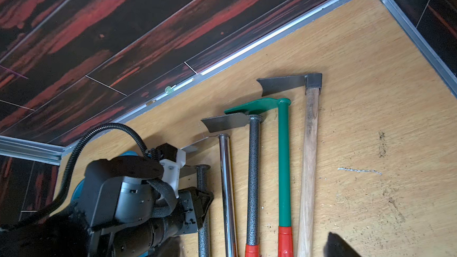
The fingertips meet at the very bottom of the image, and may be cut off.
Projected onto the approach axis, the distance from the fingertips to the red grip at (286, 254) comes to 12 centimetres.
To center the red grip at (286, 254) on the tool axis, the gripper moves 6 centimetres to the right and 19 centimetres down.
